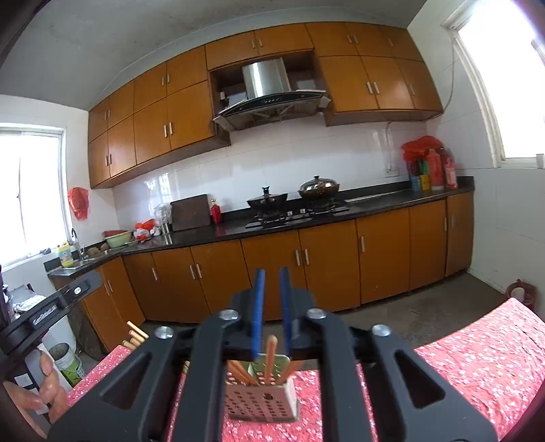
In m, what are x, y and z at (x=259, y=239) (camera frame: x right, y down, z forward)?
(-0.080, 0.116, 1.332)

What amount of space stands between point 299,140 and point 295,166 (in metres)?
0.233

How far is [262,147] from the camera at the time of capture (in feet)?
5.864

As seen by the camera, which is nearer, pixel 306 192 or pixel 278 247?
pixel 278 247

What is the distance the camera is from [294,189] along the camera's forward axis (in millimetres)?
1814

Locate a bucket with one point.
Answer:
(68, 362)

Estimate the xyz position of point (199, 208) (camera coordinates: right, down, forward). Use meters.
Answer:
(-0.665, -0.111, 1.862)

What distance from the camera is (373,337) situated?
0.199 feet

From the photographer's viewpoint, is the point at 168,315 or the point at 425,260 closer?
the point at 425,260

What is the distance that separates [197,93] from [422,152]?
194.4cm

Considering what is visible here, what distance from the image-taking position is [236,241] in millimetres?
1347

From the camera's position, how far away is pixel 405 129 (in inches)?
63.54

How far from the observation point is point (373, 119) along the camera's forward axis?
61.68 inches

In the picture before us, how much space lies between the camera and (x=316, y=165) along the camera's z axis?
5.790ft

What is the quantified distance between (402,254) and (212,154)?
5.891ft

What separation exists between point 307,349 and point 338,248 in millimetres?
1304

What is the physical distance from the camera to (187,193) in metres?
1.922

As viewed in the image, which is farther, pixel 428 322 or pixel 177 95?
pixel 177 95
